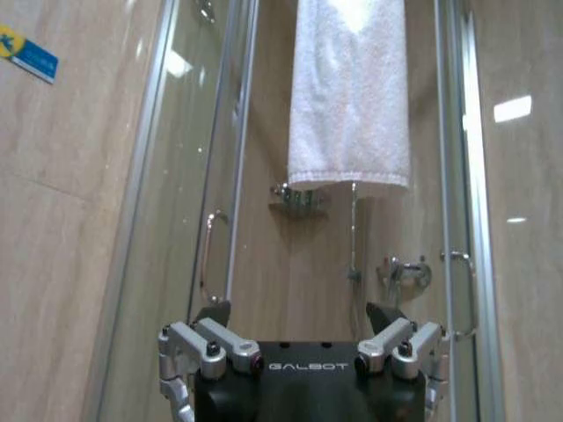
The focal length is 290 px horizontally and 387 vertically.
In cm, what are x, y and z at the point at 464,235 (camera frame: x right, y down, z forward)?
(42.2, 3.6, 68.6)

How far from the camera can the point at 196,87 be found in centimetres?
105.3

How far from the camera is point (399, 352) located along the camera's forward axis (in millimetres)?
132

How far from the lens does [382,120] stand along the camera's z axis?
48.7cm

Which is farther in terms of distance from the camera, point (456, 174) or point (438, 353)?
point (456, 174)

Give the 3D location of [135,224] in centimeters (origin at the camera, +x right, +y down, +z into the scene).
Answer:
(-44.5, 2.1, 83.9)

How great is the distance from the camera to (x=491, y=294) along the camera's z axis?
0.907m

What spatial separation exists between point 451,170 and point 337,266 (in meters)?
0.675

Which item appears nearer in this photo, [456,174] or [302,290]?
[456,174]

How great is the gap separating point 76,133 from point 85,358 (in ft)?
1.500

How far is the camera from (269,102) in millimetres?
1450

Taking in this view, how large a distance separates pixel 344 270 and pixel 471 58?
0.791m

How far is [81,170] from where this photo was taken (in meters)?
0.786

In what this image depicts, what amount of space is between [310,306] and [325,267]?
0.153 meters

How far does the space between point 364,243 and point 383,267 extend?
113 millimetres

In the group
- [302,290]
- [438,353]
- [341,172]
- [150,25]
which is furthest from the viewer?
[302,290]

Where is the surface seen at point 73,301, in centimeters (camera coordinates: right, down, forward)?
(-56.4, 17.0, 74.9)

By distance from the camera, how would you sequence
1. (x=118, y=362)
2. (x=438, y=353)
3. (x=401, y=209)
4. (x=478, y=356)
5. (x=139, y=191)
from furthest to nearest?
(x=401, y=209) > (x=139, y=191) > (x=118, y=362) > (x=478, y=356) > (x=438, y=353)

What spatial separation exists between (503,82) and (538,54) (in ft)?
0.352

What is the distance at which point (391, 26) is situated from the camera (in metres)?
0.517

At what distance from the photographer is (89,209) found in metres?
0.794

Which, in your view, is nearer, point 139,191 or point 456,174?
point 456,174

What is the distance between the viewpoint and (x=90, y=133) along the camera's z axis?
0.808 m
